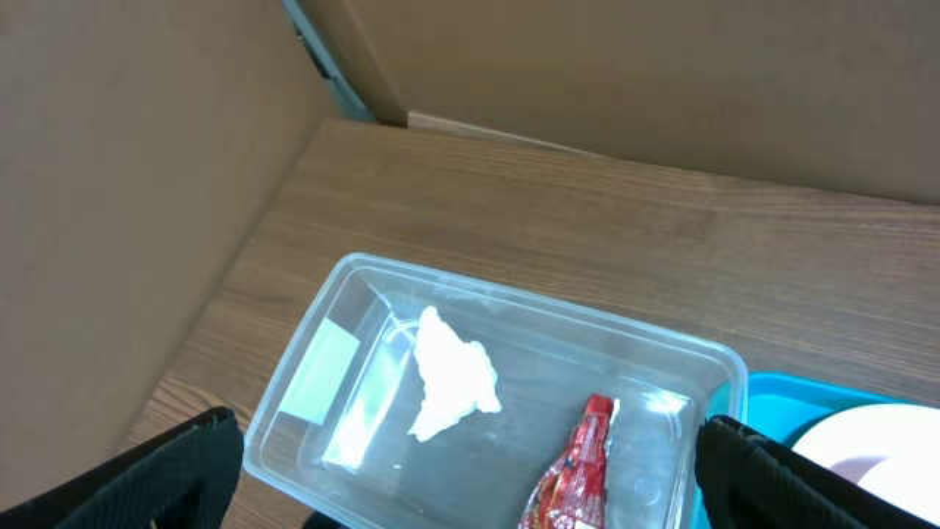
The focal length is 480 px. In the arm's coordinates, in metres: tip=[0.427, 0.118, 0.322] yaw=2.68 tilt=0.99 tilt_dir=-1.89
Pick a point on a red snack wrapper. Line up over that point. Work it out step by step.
Red snack wrapper: at (566, 506)
Spot straight below the gripper: (553, 508)
Error right in the image ≈ 0.009 m
Error up in the image ≈ 0.001 m
Image right, in the arm's axes = (cos(yaw), sin(yaw)) = (cos(2.68), sin(2.68)) = (-0.895, 0.445)
Image up, in the arm's axes = (-sin(yaw), cos(yaw)) = (-0.445, -0.895)
Move = error right · image right + error up · image up = 0.009 · (-0.895, 0.445) + 0.001 · (-0.445, -0.895) = (-0.008, 0.003) m
New position = tip + move = (0.427, 0.118) + (-0.008, 0.003) = (0.419, 0.121) m
Length of the move = √((-0.008)² + 0.003²) = 0.009 m
Already lined up (within 0.02 m)? 0.009 < 0.02, so yes
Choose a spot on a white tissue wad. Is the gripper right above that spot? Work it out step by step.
White tissue wad: at (456, 368)
Spot straight below the gripper: (553, 508)
Error right in the image ≈ -0.070 m
Error up in the image ≈ 0.103 m
Image right, in the arm's axes = (cos(yaw), sin(yaw)) = (cos(2.68), sin(2.68)) = (-0.895, 0.445)
Image up, in the arm's axes = (-sin(yaw), cos(yaw)) = (-0.445, -0.895)
Move = error right · image right + error up · image up = -0.070 · (-0.895, 0.445) + 0.103 · (-0.445, -0.895) = (0.017, -0.123) m
New position = tip + move = (0.427, 0.118) + (0.017, -0.123) = (0.444, -0.005) m
Length of the move = √(0.017² + (-0.123)²) = 0.124 m
Lined up (within 0.02 m)? 0.124 ≥ 0.02, so no
